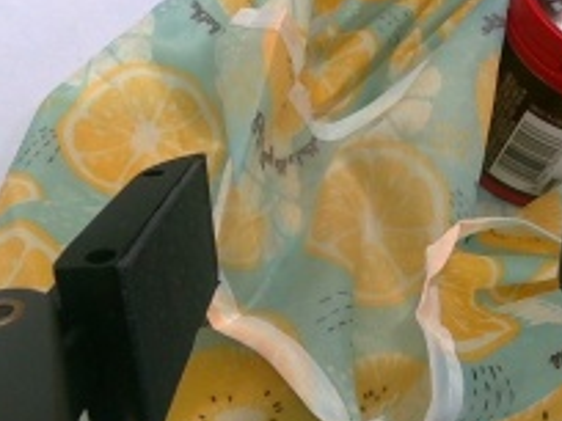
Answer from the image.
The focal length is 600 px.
pixel (205, 386) z-depth (cm) = 16.5
pixel (395, 342) z-depth (cm) = 15.7
pixel (320, 89) z-depth (cm) = 21.1
pixel (428, 227) z-depth (cm) = 16.5
pixel (527, 70) z-depth (cm) = 17.6
pixel (447, 268) z-depth (cm) = 16.1
pixel (61, 97) z distance from camera (cm) = 20.9
pixel (395, 342) / pixel (205, 386) distance (cm) = 5.3
